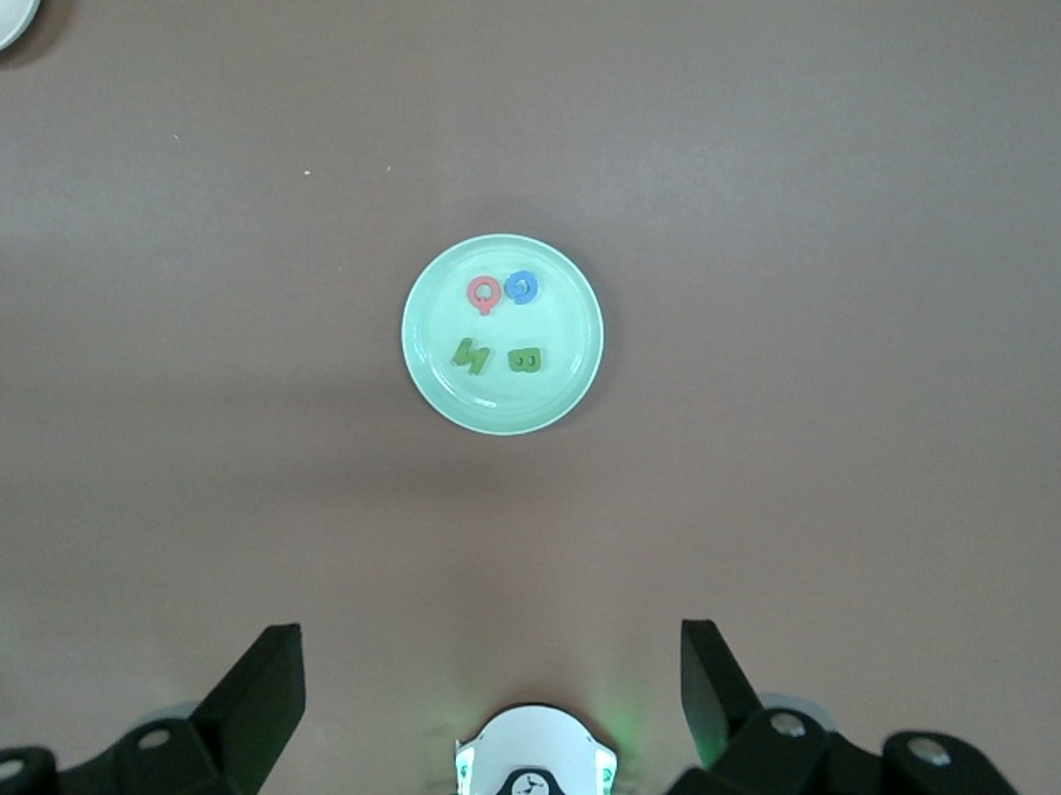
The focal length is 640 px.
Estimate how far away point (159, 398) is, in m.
0.685
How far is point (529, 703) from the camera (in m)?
0.740
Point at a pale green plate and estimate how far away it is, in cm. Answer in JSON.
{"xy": [506, 297], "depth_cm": 64.3}
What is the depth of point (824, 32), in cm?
58.6
